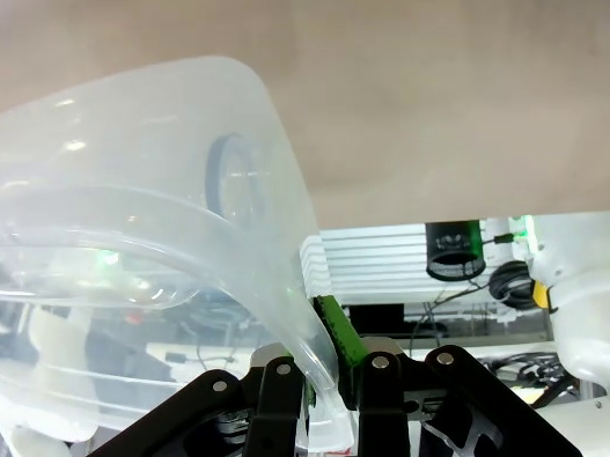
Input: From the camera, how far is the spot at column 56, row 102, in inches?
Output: 11.2 inches
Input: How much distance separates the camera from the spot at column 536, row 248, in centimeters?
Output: 47.6 centimeters
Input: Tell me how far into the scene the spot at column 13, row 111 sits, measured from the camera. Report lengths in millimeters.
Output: 298 millimeters
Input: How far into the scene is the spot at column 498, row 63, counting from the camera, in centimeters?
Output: 22.5 centimeters
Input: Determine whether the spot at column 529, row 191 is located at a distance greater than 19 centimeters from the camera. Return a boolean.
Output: true
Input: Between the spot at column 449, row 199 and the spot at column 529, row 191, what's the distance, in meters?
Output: 0.070 meters
